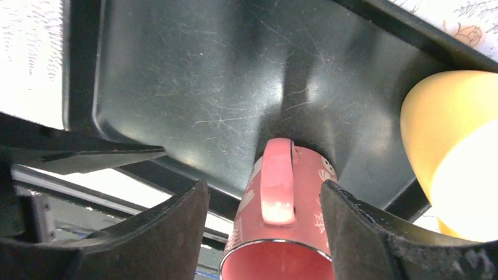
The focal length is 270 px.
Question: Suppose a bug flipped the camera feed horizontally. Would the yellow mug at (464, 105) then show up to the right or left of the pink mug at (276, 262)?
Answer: left

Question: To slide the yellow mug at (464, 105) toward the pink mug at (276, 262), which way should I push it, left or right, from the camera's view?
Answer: left

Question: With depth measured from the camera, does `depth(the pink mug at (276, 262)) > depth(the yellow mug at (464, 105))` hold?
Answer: yes

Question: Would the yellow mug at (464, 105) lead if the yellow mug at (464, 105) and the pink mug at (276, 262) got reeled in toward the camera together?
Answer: yes

